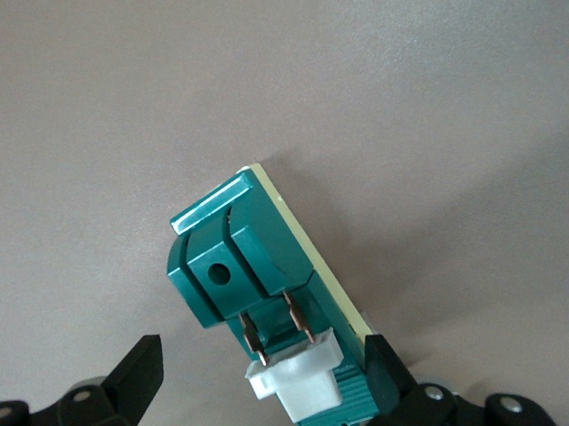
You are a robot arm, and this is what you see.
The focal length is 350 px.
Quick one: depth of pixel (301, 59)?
5.9 inches
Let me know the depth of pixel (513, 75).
5.4 inches
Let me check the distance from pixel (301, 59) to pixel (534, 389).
7.4 inches
